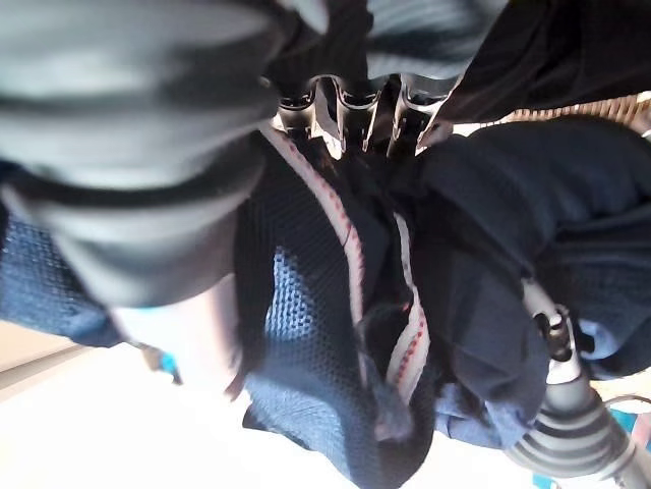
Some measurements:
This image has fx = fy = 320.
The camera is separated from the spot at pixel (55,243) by 6.6 cm.
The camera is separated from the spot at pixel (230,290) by 7.7 cm.
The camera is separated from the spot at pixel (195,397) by 9.1 cm.
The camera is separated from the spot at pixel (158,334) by 7.7 cm.
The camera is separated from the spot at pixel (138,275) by 6.6 cm.
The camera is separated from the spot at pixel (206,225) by 6.4 cm.
